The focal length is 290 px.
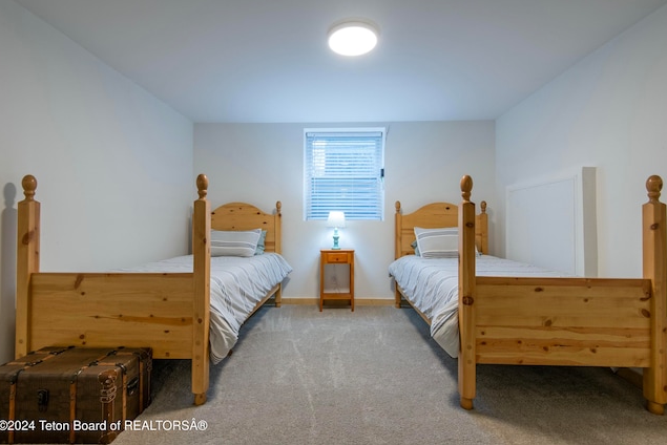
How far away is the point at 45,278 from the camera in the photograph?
4.90 feet

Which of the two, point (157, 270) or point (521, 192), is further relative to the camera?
point (521, 192)

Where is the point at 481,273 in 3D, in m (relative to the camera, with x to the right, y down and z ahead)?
(1.04, 0.36, 2.07)

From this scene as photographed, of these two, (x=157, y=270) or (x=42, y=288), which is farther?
(x=157, y=270)

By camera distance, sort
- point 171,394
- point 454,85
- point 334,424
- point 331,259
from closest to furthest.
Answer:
point 334,424 < point 171,394 < point 454,85 < point 331,259

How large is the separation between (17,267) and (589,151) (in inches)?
140

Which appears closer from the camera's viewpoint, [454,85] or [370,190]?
[454,85]

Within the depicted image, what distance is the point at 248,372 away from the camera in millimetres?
1819

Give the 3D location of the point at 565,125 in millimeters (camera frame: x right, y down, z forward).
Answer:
(1822, -762, 2308)

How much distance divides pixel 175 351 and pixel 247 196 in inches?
86.4

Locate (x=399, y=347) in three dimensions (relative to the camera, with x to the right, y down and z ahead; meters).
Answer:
(0.49, 0.93, 2.18)

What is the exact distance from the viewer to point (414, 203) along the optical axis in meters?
3.39

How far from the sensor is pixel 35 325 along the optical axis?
1482mm

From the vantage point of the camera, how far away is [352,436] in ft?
4.13

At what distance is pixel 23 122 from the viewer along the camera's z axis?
160cm

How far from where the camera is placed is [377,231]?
11.2ft

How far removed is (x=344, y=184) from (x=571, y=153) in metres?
2.13

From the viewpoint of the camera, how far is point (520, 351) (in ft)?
4.66

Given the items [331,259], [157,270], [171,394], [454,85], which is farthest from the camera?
[331,259]

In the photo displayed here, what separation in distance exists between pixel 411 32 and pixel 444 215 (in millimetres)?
2019

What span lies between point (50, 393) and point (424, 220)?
311cm

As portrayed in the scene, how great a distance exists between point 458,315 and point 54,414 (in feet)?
6.01

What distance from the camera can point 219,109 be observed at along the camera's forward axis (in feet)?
9.93
